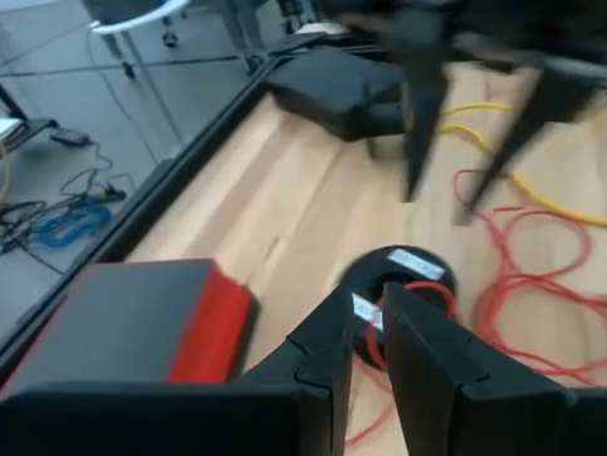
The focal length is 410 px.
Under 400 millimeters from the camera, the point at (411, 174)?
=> yes
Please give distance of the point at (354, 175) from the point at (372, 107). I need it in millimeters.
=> 61
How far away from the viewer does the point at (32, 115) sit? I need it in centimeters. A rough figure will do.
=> 277
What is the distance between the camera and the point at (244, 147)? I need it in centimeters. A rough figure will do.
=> 45
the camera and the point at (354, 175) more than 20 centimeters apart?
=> yes
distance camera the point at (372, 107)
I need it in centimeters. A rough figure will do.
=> 35
